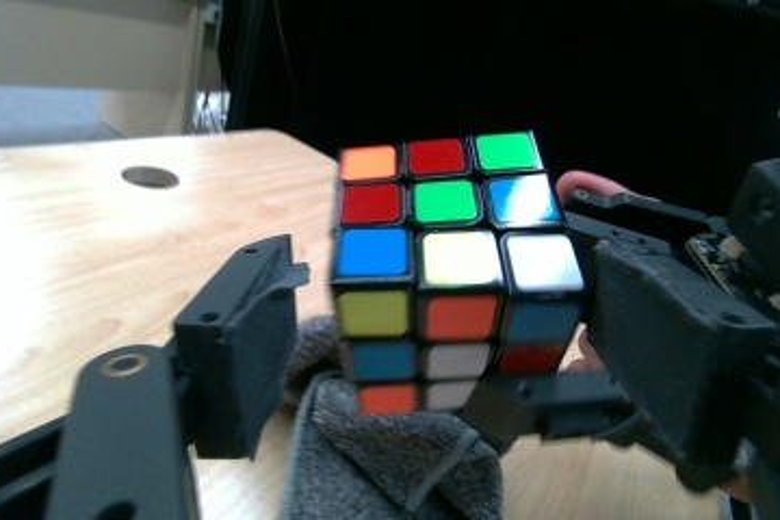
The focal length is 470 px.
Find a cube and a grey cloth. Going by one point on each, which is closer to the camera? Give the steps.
Cube: at (447, 261), depth ≈ 11.1 cm
Grey cloth: at (393, 456), depth ≈ 20.3 cm
Comparison: 11.1 < 20.3
Closer: cube
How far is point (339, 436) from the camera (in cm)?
20.4
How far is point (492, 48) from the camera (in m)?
1.153
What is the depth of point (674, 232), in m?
0.183
